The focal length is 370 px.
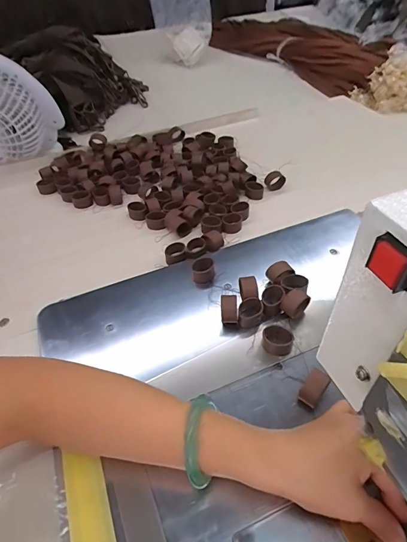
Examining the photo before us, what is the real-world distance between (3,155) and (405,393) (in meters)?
0.713

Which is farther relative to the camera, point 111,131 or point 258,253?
point 111,131

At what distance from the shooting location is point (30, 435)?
0.283 metres

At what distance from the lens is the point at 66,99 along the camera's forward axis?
32.57 inches

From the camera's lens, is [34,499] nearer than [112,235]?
Yes

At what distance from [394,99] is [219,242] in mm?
750

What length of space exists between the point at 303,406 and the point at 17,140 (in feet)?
2.097

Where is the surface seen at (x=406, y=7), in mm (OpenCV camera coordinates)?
(695, -901, 1263)

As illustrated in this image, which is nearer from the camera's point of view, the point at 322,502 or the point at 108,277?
the point at 322,502

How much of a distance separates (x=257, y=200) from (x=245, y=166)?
0.068 m

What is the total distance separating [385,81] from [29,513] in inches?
43.36

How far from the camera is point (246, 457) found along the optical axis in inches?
10.57

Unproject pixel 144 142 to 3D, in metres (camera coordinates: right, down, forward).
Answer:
(-0.112, -0.244, 0.700)

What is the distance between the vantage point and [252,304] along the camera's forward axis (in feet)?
1.372

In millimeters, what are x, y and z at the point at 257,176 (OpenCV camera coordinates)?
(90, -157, 611)

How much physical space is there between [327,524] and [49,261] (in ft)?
1.423

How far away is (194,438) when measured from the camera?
275 millimetres

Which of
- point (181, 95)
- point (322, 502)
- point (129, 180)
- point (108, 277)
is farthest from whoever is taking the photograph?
point (181, 95)

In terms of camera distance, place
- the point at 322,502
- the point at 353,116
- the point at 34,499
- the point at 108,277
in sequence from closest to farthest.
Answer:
1. the point at 322,502
2. the point at 34,499
3. the point at 108,277
4. the point at 353,116

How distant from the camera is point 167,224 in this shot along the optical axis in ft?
1.794

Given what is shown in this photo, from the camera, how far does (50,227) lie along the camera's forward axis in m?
0.577

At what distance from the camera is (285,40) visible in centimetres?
122.7

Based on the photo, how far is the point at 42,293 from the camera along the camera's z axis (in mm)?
465
